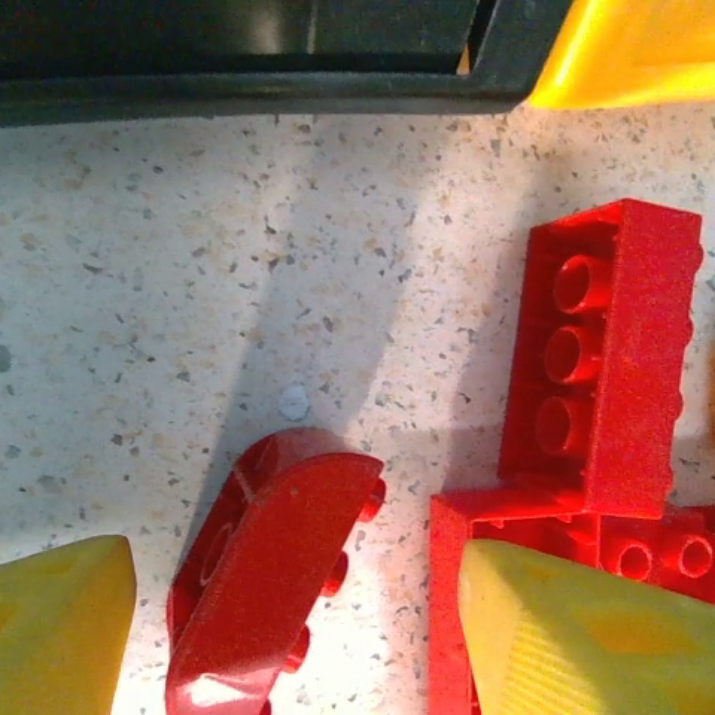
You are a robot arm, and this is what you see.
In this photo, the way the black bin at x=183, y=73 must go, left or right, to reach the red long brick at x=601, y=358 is right.
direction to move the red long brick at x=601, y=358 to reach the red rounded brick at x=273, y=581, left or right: left
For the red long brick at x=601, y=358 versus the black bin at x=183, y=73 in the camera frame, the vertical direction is down.
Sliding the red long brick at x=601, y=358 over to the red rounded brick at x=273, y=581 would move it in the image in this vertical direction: down.
